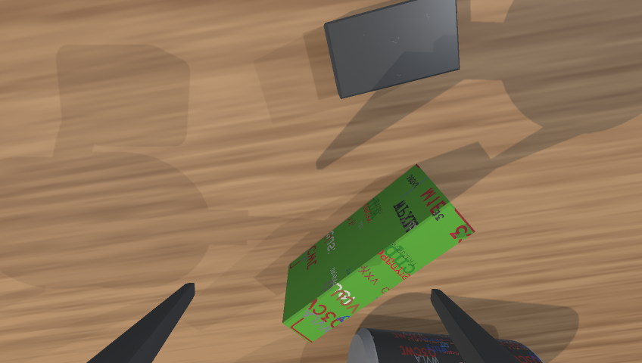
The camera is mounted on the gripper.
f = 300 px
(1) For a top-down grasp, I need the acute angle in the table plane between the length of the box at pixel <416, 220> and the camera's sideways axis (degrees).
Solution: 43 deg
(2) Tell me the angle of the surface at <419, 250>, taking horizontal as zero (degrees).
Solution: 0 deg
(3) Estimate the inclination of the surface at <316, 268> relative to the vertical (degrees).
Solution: 0 deg
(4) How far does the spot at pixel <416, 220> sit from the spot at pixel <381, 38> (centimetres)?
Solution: 7.5 centimeters
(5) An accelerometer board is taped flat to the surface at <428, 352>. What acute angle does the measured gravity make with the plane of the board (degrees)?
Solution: 6 deg
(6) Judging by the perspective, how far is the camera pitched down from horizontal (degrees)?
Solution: 66 deg
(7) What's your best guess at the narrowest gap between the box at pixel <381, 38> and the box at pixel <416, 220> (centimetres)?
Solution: 4.5 centimeters
